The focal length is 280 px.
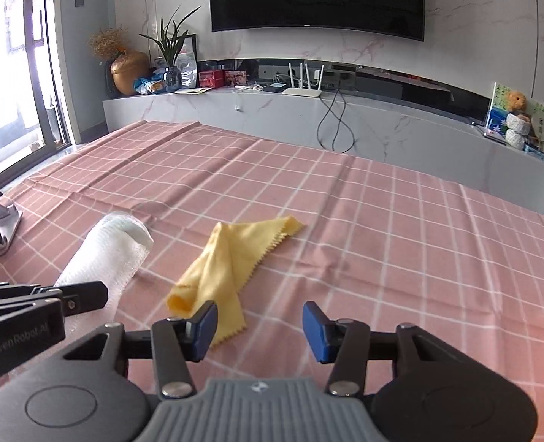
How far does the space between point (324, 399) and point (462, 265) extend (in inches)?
9.92

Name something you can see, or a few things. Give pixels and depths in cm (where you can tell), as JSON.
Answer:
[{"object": "low TV bench", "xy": [393, 129], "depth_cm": 123.4}, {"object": "stand", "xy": [9, 223]}, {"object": "pink checked tablecloth", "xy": [380, 231], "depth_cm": 28.1}, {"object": "crumpled yellow cloth", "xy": [224, 265], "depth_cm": 22.1}]

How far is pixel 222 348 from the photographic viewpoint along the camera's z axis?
17.6 centimetres

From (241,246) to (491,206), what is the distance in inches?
14.30

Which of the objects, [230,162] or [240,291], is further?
[230,162]

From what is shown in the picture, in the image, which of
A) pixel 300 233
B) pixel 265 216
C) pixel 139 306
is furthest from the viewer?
pixel 265 216

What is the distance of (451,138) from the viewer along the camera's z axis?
3.666 feet

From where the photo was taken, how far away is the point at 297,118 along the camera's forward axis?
1.409 m

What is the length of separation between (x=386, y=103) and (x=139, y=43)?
187.2 cm

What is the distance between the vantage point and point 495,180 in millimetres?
1095

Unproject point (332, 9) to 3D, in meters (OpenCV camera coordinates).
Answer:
(0.313, -1.090, 1.138)

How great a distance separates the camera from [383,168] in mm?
407

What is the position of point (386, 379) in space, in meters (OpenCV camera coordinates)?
(0.075, 0.101, 0.152)

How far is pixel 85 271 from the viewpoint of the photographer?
15.1cm

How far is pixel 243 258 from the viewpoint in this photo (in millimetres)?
240

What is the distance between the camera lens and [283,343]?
180 mm

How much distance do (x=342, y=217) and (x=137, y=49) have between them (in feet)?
7.649

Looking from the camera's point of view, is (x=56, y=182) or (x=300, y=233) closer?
(x=300, y=233)
